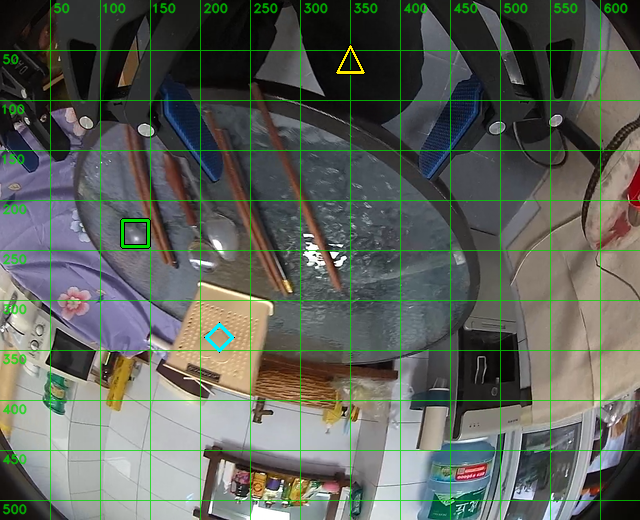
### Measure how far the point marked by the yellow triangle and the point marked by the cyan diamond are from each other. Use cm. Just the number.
41.2

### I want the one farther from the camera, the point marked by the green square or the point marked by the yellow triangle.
point marked by the green square

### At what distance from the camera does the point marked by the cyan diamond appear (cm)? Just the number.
32.9

